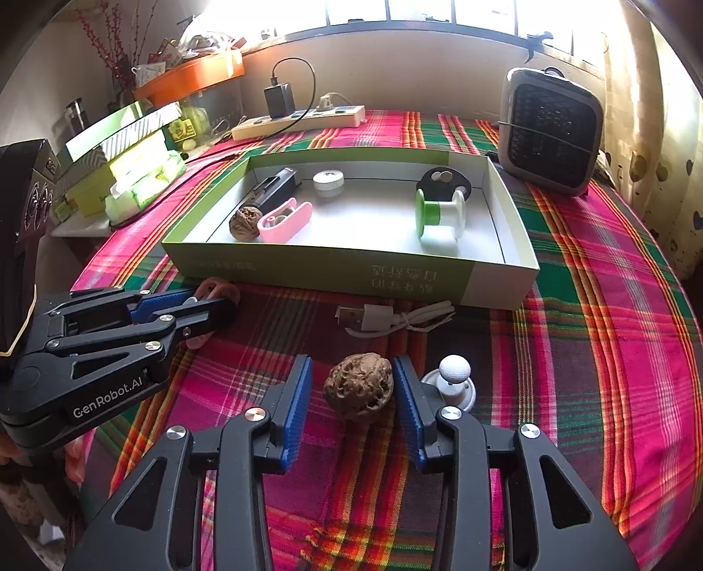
1. Let's figure out how wide the walnut located at 357,389 is. No need to be exact.
about 3 centimeters
2. Between the walnut located at 357,389 and the white cap located at 328,183, which is further from where the shot was taken?
the white cap
3. How far into the scene is the power strip, counting from the camera? No need to be exact.
about 37 centimeters
